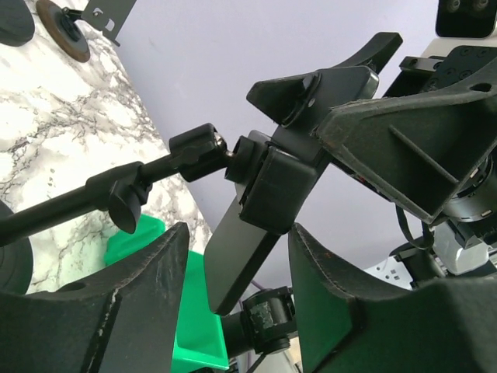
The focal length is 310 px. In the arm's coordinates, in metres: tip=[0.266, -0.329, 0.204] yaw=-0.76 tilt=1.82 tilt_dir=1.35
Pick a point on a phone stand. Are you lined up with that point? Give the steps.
Phone stand: at (268, 186)
Where the gripper would land if lowered straight down: (237, 228)
Gap right in the image ≈ -0.015 m (as if seen from straight overhead; perspective puts the point's pixel right of the landing spot)
Gap up in the image ≈ -0.009 m (as if seen from straight overhead; perspective puts the point's pixel above the landing spot)
Image right, in the arm's axes = (cos(yaw), sin(yaw)) = (cos(-0.76), sin(-0.76)) = (0.725, -0.689)
Image up, in the arm's axes = (-sin(yaw), cos(yaw)) = (0.689, 0.725)
Move = gap right × image right + gap up × image up = -0.015 × (0.725, -0.689) + (-0.009) × (0.689, 0.725) = (-0.017, 0.004) m
Target = tip + move = (0.266, -0.329) + (-0.017, 0.004) = (0.249, -0.325) m
Distance to move = √((-0.017)² + 0.004²) = 0.017 m
Lined up (within 0.02 m)? 0.017 < 0.02, so yes
